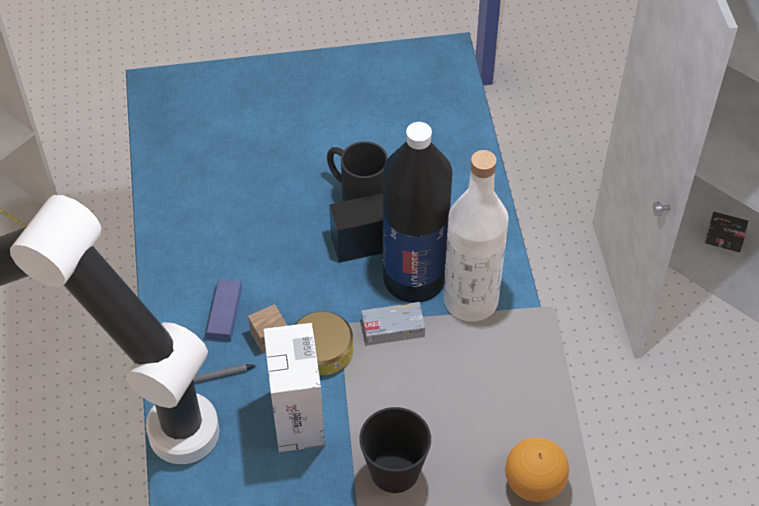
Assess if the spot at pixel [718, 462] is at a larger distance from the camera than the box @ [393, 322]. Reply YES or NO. YES.
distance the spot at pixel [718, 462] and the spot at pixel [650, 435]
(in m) 0.14 metres.
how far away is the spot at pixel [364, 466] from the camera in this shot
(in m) 1.74 metres.
